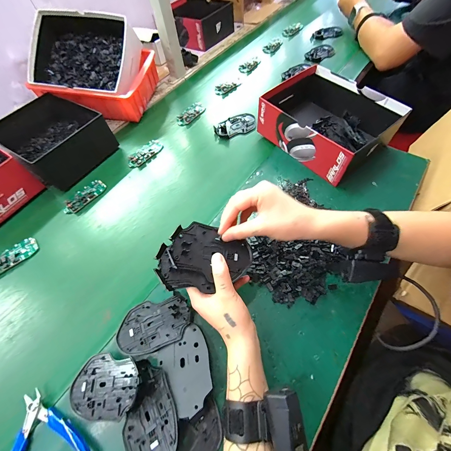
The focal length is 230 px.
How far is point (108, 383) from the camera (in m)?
0.302
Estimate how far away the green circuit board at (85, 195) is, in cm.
51.0
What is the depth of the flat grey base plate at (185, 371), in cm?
31.3
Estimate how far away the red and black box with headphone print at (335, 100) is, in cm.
51.9
